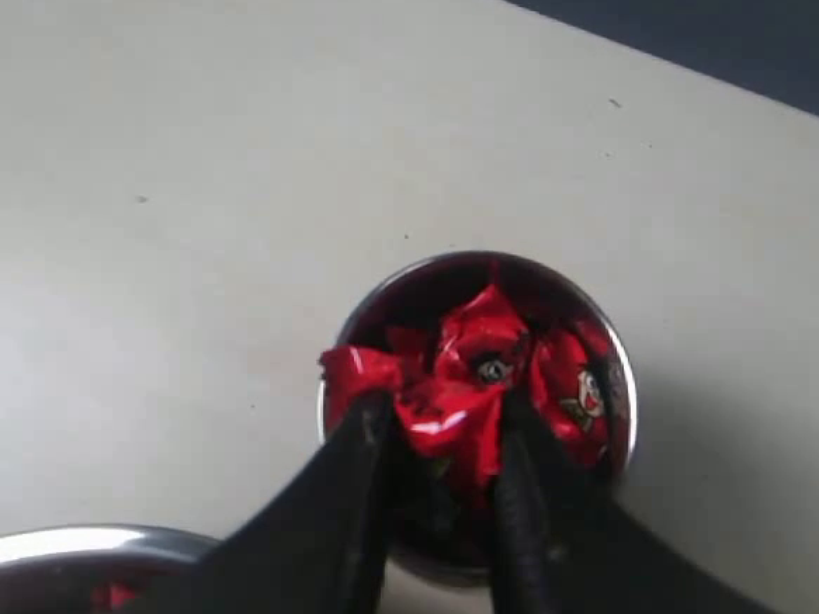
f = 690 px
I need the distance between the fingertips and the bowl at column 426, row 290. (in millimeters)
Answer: Approximately 40 mm
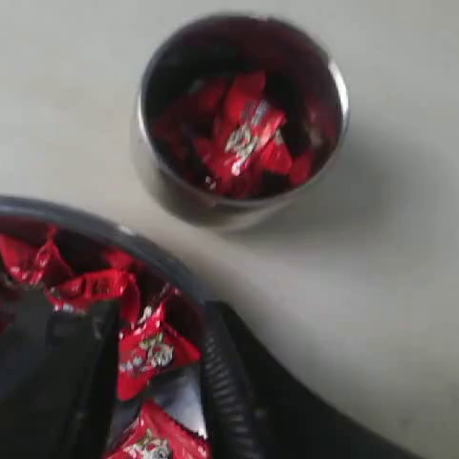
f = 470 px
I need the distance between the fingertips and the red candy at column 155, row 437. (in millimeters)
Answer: Approximately 91 mm
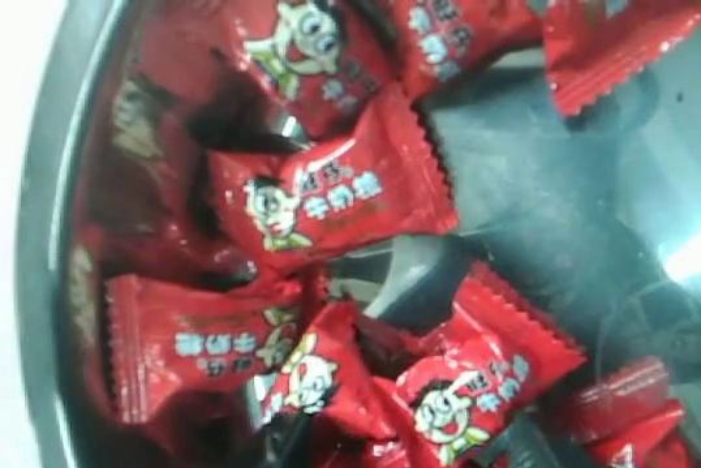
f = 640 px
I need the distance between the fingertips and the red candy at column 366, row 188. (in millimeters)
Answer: Approximately 50 mm
